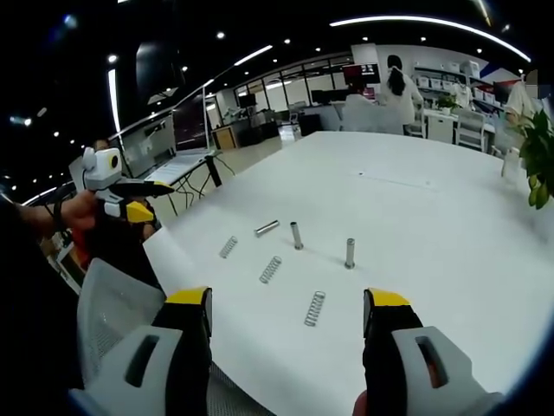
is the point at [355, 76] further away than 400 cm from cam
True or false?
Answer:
False.
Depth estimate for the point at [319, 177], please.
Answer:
Approx. 57.4 cm.
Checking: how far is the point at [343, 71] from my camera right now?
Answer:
Approx. 236.7 cm.
